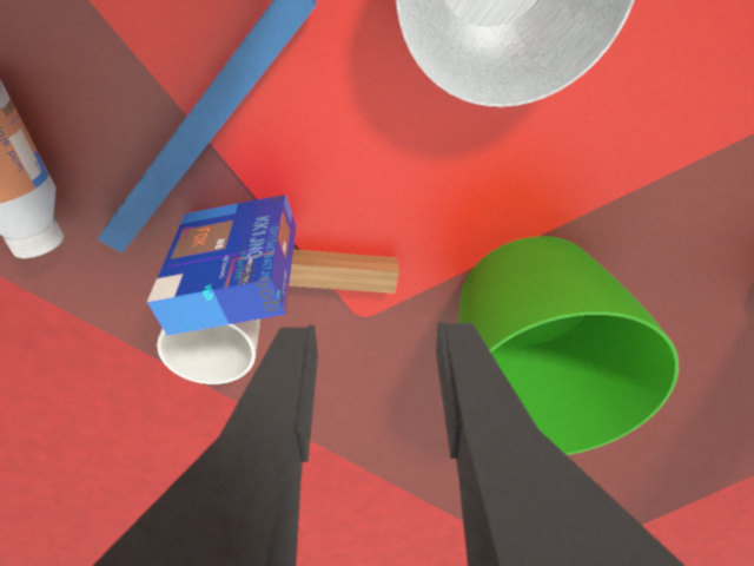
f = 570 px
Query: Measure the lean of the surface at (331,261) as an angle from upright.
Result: approx. 1 degree
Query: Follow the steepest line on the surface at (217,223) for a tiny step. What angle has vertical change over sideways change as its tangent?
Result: approx. 90 degrees
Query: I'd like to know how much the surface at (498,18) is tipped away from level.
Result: approx. 0 degrees
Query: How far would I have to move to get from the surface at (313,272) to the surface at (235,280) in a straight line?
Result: approx. 90 millimetres
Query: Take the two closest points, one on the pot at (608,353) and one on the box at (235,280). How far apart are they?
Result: approx. 113 millimetres
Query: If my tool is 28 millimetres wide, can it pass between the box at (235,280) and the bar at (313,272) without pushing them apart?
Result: no
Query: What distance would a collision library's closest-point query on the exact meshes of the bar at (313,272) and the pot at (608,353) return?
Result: approx. 47 millimetres
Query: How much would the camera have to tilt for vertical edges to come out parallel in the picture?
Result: approx. 52 degrees
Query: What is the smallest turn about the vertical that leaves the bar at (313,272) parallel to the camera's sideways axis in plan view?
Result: approx. 7 degrees
